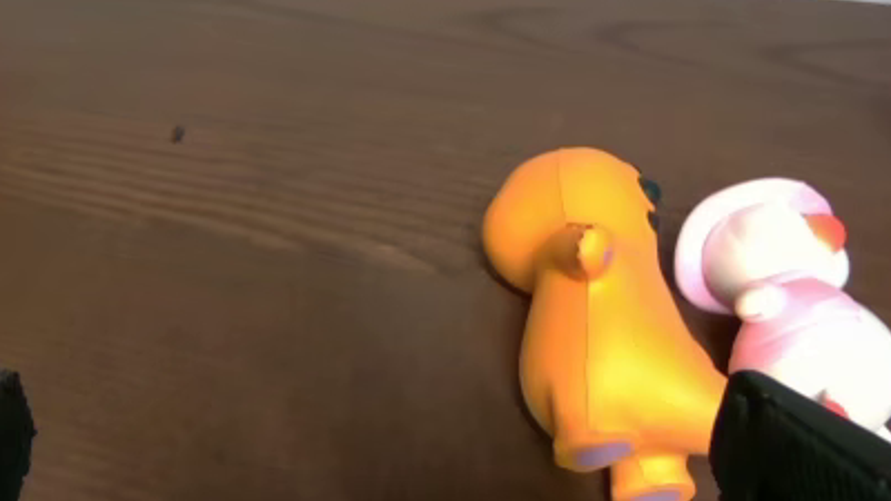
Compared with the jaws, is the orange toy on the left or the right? Right
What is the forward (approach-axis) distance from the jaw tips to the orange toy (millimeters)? 98 mm
